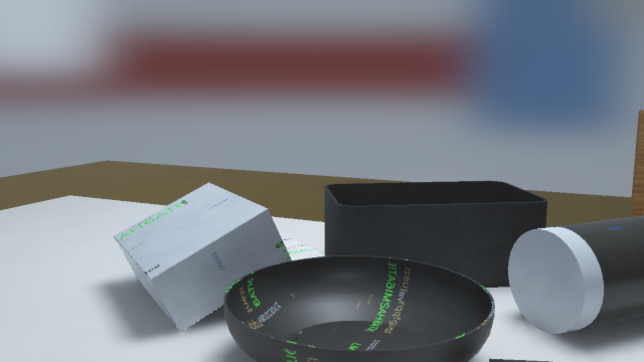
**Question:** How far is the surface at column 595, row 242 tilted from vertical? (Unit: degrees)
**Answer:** 56

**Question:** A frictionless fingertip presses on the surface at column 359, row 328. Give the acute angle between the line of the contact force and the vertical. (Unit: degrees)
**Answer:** 0

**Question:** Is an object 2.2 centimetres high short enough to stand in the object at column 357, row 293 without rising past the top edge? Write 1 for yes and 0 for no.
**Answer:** 1

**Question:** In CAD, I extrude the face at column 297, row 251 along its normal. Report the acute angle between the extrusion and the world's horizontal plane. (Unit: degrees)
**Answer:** 90

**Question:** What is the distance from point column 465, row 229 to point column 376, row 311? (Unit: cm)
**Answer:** 10.9

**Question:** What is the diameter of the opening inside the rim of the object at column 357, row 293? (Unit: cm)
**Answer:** 14.5

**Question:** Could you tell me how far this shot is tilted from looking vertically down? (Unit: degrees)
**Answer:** 81

